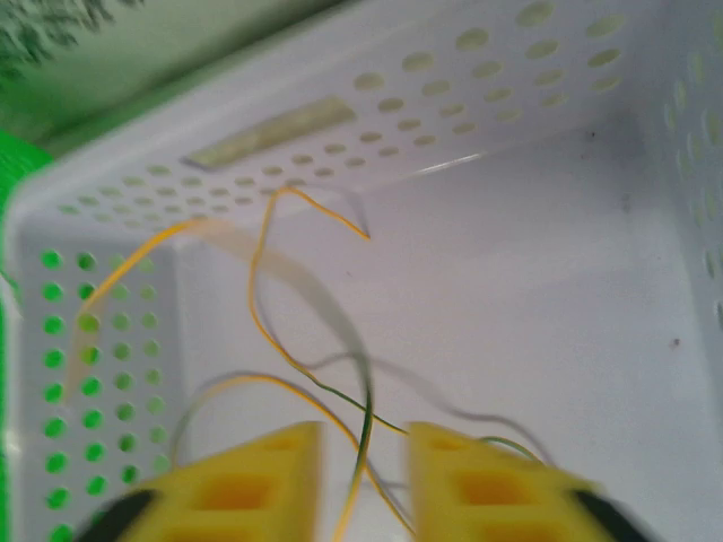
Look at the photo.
Prompt: Measure point (656, 378) to point (184, 477), straight line. Measure in cm. Digits only.
Response: 14.5

Prompt: How far away from the viewer does point (493, 77) sit, in cm? Digits only.
Response: 12.8

Prompt: Give me the range from the camera to point (184, 477). Measure in cm. Digits only.
Response: 6.9

Prompt: Depth estimate for point (529, 149), please. Measure in cm. Digits only.
Response: 16.5

Prompt: What depth would a depth sensor at the camera report for point (656, 378), in cm? Digits only.
Response: 14.4

Prompt: From where this photo was taken, how far away is point (270, 62), in cm? Digits only.
Response: 12.5

